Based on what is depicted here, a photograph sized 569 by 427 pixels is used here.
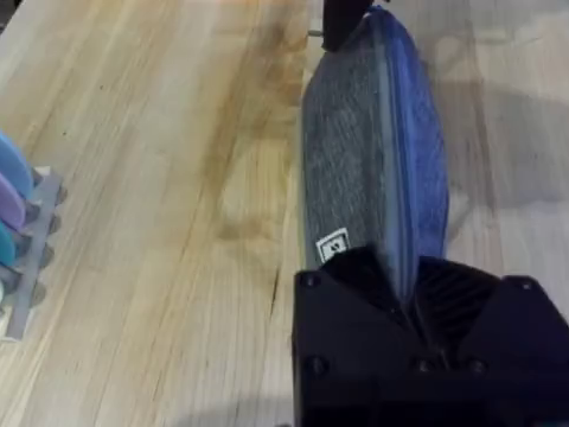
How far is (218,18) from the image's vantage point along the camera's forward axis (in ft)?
1.351

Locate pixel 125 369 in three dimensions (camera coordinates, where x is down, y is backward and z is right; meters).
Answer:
(0.093, -0.257, -0.095)

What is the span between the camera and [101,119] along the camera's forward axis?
364 millimetres

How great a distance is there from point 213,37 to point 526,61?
0.264 meters

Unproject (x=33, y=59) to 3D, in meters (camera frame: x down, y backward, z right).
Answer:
(-0.147, -0.416, -0.239)

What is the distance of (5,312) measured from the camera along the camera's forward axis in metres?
0.268

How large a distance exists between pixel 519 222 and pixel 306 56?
21.5 centimetres

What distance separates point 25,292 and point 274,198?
17.5cm

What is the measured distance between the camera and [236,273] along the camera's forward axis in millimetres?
277

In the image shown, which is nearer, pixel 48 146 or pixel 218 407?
pixel 218 407

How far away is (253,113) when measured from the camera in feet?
1.131

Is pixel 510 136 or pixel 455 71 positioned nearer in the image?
pixel 510 136

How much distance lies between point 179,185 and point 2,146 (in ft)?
0.361

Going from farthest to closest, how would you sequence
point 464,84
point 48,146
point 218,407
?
1. point 48,146
2. point 464,84
3. point 218,407

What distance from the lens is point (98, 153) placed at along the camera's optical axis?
0.346m

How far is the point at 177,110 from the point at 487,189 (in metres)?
0.244

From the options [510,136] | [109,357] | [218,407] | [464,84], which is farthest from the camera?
[464,84]

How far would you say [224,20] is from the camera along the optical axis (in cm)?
40.9

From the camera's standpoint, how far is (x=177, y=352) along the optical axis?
0.257 metres

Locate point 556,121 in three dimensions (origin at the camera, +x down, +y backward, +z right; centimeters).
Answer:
(-6.5, -30.3, 19.2)

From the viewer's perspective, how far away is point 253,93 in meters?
0.356

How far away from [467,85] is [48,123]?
344 mm

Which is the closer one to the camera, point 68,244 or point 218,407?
point 218,407
